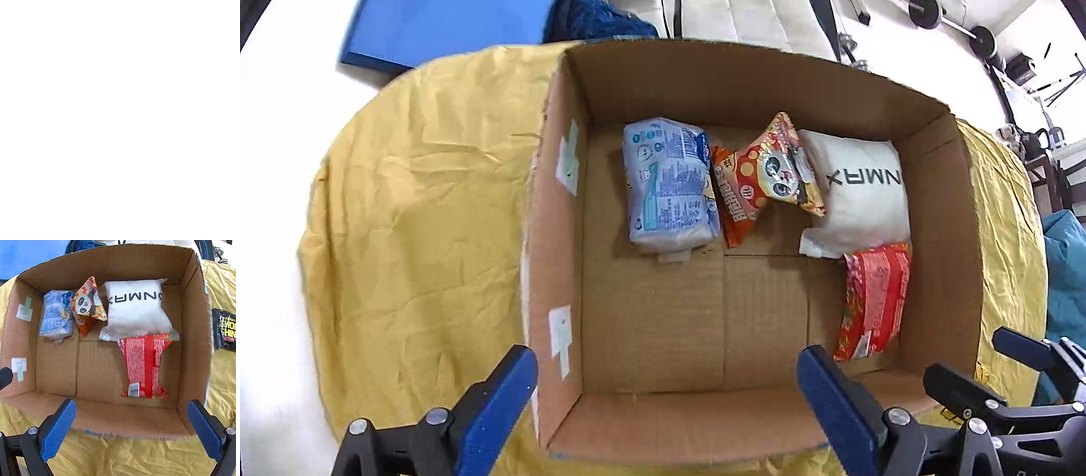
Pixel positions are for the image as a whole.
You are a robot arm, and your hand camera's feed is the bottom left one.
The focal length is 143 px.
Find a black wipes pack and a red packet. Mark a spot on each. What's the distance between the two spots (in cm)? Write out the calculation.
Black wipes pack: at (235, 332), depth ≈ 22.1 cm
Red packet: at (144, 365), depth ≈ 20.6 cm
Difference in the image plane ≈ 19.8 cm
Depth difference = 22.1 − 20.6 = 1.5 cm
Total distance = √(difference in the image plane² + depth difference²) = √(19.8² + 1.5²) = 19.9 cm
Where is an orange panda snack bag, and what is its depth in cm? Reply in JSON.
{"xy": [88, 303], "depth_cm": 20.8}
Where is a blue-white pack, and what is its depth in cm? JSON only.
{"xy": [56, 317], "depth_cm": 23.1}
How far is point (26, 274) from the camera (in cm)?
17.9
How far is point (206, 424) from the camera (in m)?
0.07
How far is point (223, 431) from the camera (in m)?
0.06
